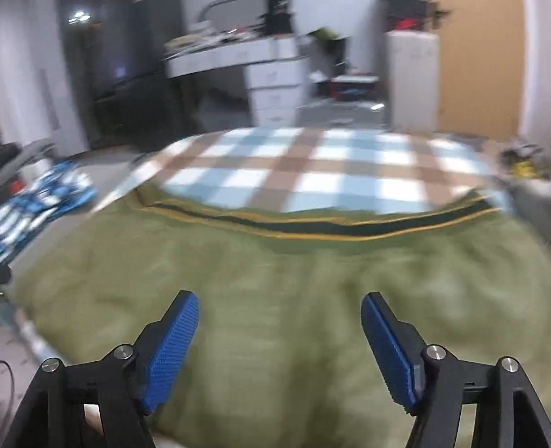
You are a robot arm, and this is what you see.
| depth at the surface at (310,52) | 158 cm |
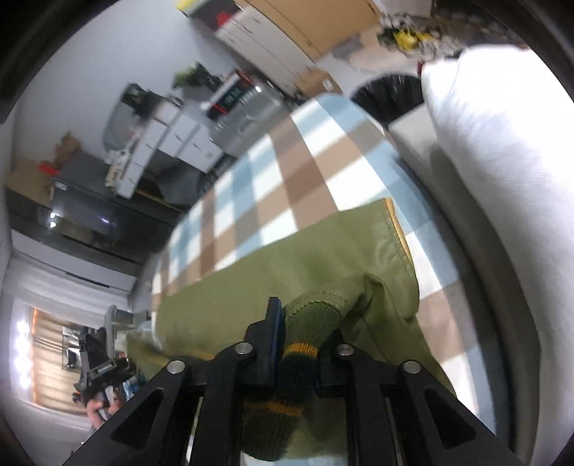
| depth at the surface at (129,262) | 214 cm |
